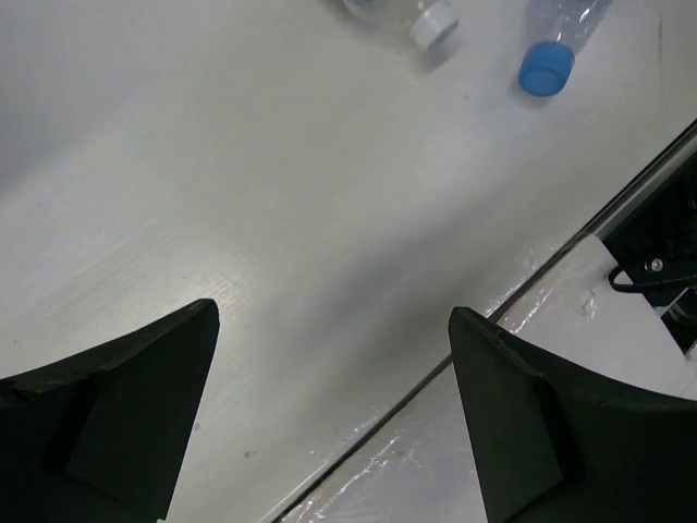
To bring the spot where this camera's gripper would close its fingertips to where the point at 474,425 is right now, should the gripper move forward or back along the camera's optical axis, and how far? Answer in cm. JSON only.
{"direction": "back", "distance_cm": 2.9}

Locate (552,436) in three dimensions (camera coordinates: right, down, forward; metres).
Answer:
(0.036, 0.030, 0.075)

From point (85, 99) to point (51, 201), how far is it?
2.87 inches

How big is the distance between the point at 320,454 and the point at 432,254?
162mm

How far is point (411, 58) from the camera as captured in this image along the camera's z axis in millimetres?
325

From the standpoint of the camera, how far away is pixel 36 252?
0.277 metres

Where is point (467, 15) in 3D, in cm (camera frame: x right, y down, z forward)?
(9.4, -19.7, 33.4)

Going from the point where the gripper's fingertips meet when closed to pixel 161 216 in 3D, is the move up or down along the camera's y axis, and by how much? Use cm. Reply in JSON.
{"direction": "up", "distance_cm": 5.0}

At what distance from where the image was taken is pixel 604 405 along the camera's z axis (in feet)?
0.205

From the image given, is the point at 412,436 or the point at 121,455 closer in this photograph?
the point at 121,455

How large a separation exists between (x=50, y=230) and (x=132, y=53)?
134mm

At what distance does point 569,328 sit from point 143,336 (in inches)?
12.13

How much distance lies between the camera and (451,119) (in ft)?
1.068

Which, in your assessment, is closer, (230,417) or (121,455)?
(121,455)

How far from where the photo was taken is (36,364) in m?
0.273

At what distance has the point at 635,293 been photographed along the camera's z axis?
1.082 feet

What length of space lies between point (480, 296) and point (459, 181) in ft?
0.289

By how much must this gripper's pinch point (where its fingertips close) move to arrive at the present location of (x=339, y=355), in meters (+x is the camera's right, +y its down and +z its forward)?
(0.000, 0.046, 0.150)

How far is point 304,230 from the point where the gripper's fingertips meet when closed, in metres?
0.161

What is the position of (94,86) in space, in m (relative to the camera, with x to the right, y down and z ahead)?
(-0.174, -0.123, 0.290)

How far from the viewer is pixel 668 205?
0.334 metres

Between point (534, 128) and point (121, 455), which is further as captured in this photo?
point (534, 128)

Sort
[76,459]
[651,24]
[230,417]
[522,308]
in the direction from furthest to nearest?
[651,24]
[522,308]
[230,417]
[76,459]

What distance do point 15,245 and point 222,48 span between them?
0.634ft

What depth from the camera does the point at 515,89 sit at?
335 mm

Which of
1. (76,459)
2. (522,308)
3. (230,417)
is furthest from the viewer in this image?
(522,308)

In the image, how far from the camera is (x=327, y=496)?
290 mm
